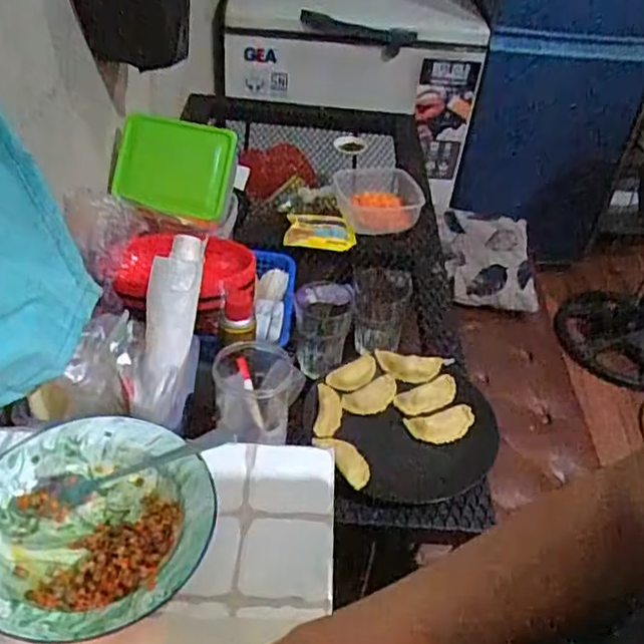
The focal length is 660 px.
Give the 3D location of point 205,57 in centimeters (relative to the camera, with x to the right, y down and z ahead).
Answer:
(-27.8, -62.9, 157.4)

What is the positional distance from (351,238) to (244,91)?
835 mm

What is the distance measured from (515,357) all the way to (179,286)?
91.2 centimetres

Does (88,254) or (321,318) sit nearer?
(88,254)

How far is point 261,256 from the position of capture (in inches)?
41.96

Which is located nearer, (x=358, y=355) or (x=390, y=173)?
(x=358, y=355)

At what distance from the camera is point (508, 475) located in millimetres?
1219

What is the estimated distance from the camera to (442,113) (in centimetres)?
203.7

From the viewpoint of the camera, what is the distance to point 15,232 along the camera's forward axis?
25.68 inches

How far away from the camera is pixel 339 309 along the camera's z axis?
0.948 m

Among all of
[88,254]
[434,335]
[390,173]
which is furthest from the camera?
[390,173]

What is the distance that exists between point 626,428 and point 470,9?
4.289 feet

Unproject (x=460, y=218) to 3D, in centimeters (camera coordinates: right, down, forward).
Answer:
(34.4, -25.7, 163.8)

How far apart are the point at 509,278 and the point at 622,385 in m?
0.582

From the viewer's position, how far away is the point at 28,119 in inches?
32.34

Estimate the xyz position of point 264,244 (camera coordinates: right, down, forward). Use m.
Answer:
(-0.113, -0.152, 1.291)

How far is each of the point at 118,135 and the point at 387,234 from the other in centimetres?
51.1

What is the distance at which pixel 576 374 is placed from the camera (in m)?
1.856

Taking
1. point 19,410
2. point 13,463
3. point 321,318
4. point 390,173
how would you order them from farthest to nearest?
point 390,173
point 321,318
point 19,410
point 13,463

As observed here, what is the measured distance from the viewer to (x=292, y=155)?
1.555 m

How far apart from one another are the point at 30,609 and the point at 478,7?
197.2 cm

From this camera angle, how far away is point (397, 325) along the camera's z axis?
3.296 ft

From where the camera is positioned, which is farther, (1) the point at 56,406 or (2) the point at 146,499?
(1) the point at 56,406
